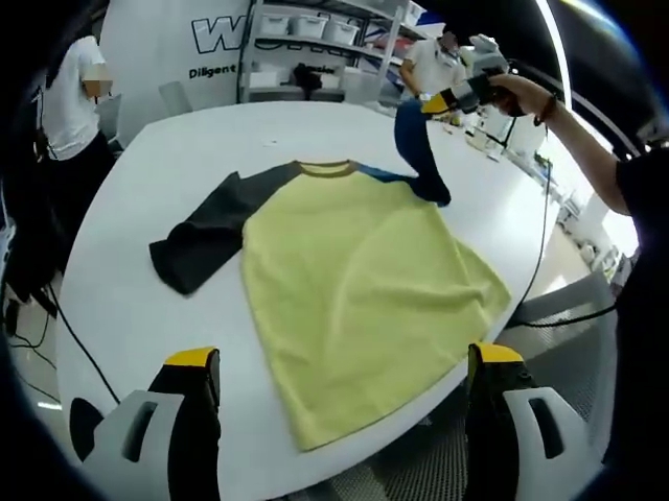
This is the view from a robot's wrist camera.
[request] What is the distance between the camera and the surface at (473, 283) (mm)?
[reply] 286 mm
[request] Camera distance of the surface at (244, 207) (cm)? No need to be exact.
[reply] 30 cm
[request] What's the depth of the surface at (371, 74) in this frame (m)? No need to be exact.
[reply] 1.95 m
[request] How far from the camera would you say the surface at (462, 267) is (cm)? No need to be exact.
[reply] 30 cm
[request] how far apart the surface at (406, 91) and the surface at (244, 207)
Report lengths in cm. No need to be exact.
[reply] 164 cm
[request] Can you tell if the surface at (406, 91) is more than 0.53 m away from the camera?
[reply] yes
